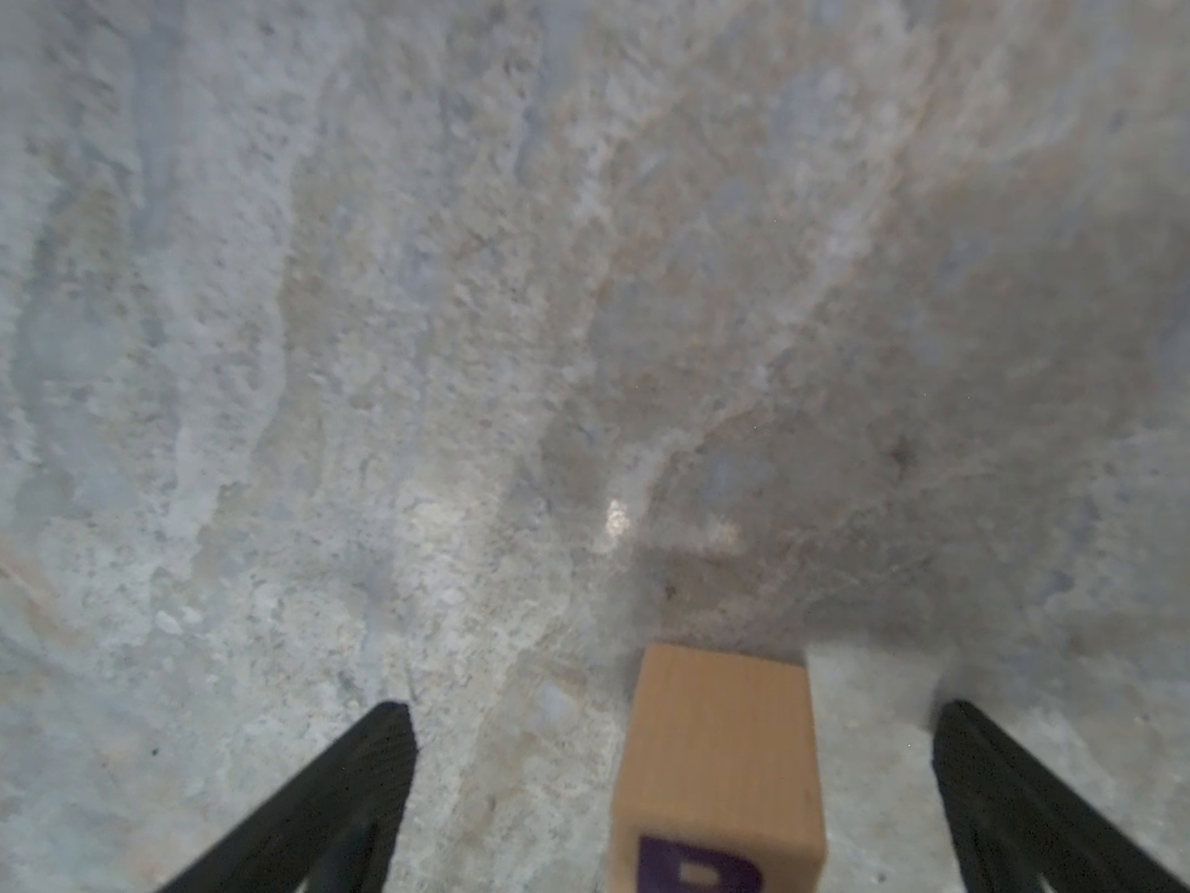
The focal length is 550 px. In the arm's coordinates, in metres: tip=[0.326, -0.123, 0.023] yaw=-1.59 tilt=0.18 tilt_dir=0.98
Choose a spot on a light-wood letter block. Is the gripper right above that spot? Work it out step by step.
Light-wood letter block: at (719, 753)
Going straight down, the gripper lands at: (678, 721)
Offset right in the image ≈ 0.008 m
Offset up in the image ≈ 0.007 m, ignoring height (the point only appears below the landing spot because of the viewpoint)
Image right, in the arm's axes = (cos(yaw), sin(yaw)) = (cos(-1.59), sin(-1.59)) = (-0.019, -1.000)
Image up, in the arm's axes = (-sin(yaw), cos(yaw)) = (1.000, -0.019)
Move = offset right × image right + offset up × image up = 0.008 × (-0.019, -1.000) + 0.007 × (1.000, -0.019) = (0.007, -0.008) m
Target = tip + move = (0.326, -0.123) + (0.007, -0.008) = (0.333, -0.131) m
Length of the move = √(0.007² + (-0.008)²) = 0.011 m
Lined up (within 0.02 m)? 0.011 < 0.02, so yes
